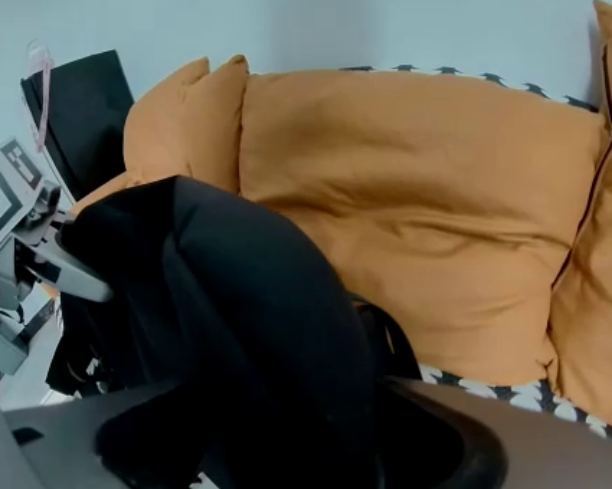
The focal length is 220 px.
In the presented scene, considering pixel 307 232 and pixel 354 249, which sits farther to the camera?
pixel 307 232

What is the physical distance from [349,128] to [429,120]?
84 millimetres

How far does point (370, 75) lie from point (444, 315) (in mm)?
276

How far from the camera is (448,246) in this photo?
0.196 metres

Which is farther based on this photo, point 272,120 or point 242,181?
point 242,181

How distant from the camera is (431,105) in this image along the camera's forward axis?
188 mm

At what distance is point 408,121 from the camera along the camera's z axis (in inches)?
7.73

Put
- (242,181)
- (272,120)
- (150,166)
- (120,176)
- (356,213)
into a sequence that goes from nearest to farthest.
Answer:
(356,213), (272,120), (242,181), (150,166), (120,176)

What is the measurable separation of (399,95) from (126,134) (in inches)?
28.14

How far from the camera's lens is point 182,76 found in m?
0.404

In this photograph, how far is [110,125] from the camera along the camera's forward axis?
61.2cm

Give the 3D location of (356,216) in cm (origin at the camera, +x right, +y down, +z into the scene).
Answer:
(5.8, -3.2, 24.7)

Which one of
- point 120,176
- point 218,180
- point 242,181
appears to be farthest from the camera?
point 120,176

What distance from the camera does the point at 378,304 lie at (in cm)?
19.7

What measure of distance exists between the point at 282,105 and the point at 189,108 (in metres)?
0.251

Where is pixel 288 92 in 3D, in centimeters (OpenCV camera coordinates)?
(-2.1, -20.8, 26.7)

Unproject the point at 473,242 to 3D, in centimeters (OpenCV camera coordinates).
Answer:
(16.5, -0.5, 18.8)

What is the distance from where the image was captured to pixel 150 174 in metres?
0.470

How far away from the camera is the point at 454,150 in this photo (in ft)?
0.590

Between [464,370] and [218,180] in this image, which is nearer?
[464,370]

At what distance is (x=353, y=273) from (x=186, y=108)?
468 mm

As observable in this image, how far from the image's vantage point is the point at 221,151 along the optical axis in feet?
1.248

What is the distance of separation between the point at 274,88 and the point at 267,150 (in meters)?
0.097
